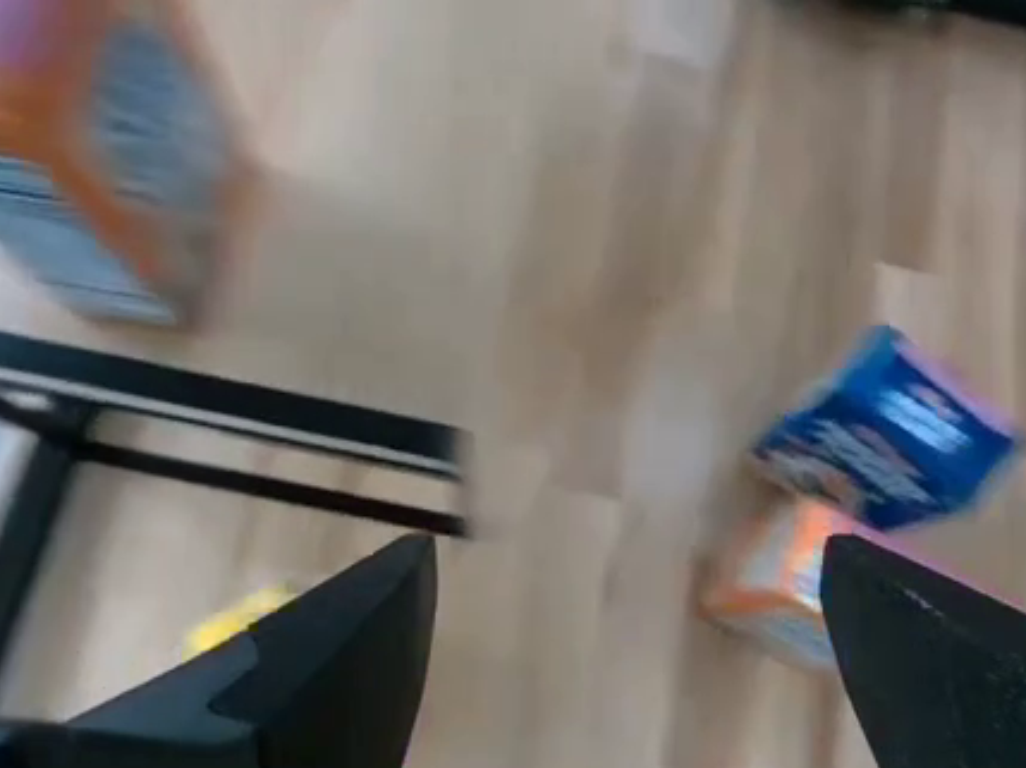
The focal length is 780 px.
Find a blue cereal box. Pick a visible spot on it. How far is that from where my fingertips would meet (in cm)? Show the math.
Where the fingertips would meet: at (641, 573), depth: about 11.0 cm
Blue cereal box: at (890, 446), depth: about 31.4 cm
Forward = object depth - fingertip depth = 31.4 - 11.0 = 20.4 cm
Right of the fingertips: about 12.0 cm
Down from the fingertips: about -1.6 cm
Total distance = sqrt(forward^2 + right^2 + down^2) = sqrt(20.4^2 + 12.0^2 + (-1.6)^2) = 23.7 cm
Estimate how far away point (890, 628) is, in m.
0.087
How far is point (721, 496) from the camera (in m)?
0.421
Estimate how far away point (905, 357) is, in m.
0.311
